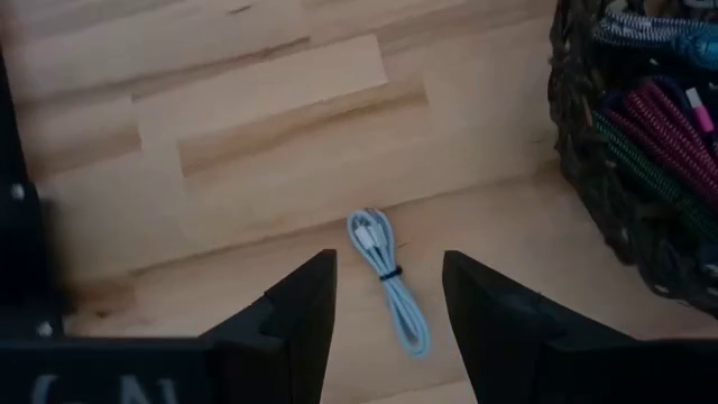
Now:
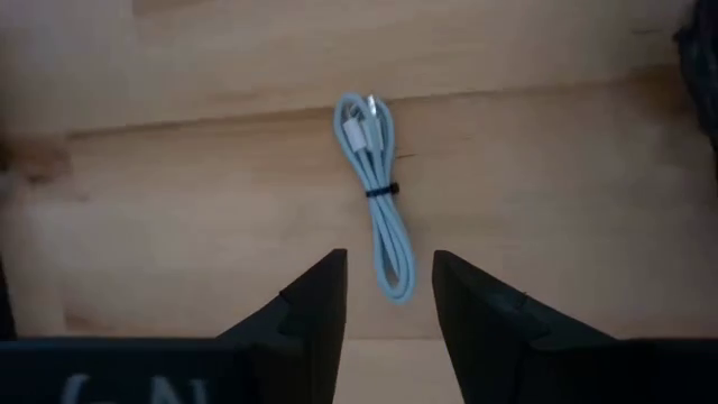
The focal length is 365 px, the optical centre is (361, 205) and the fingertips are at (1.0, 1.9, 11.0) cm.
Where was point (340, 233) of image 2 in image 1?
[364, 312]
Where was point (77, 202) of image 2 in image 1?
[142, 326]
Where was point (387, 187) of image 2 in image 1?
[395, 271]
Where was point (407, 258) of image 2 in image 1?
[420, 320]
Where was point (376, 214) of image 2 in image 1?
[390, 292]
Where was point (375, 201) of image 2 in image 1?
[387, 282]
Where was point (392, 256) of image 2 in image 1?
[408, 321]
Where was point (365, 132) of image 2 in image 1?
[372, 235]
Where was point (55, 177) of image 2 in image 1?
[122, 309]
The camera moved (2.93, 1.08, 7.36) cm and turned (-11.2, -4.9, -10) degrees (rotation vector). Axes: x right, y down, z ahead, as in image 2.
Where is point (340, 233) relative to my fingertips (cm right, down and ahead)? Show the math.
Same point in image 1: (364, 312)
Lens distortion: small
Corrected for the turn = (364, 312) rotated by (11.2, 4.9, 10) degrees = (383, 240)
Disparity in x = 383 - 340 = 43 px
Pixels from centre = 383 - 361 = 22 px
Depth = (focal length * move right - pixels from centre * move ahead) / disparity = (365 * 2.93 - 22 * 7.36) / 43 = (1069.45 - 161.92) / 43 = 907.53 / 43 = 21.1 cm
Right of the camera = (x - centre x) * depth / focal length = (340 - 361) * 21.1 / 365 = -1.2 cm
Down from the camera = (y - centre y) * depth / focal length = (233 - 205) * 21.1 / 365 = 1.6 cm
Offset = (right, down, depth) - fingertips = (-1.2, 1.6, 21.1) - (1.0, 1.9, 11.0) = (-2.2, -0.3, 10.1) cm
Would the fingertips close on that exact spot? no
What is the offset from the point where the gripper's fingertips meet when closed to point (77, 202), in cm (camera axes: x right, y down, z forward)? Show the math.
Same point in image 1: (142, 326)
Lens distortion: small
Corrected for the turn = (142, 326) rotated by (11.2, 4.9, 10) degrees = (179, 214)
Disparity in x = 179 - 77 = 102 px
Pixels from centre = 179 - 361 = -182 px
Depth = (focal length * move right - pixels from centre * move ahead) / disparity = (365 * 2.93 - (-182) * 7.36) / 102 = (1069.45 - (-1339.52)) / 102 = 2408.97 / 102 = 23.6 cm
Right of the camera: about -18.6 cm
Down from the camera: about -0.2 cm
Offset = (right, down, depth) - fingertips = (-18.6, -0.2, 23.6) - (1.0, 1.9, 11.0) = (-19.6, -2.1, 12.6) cm
Would the fingertips close on that exact spot? no
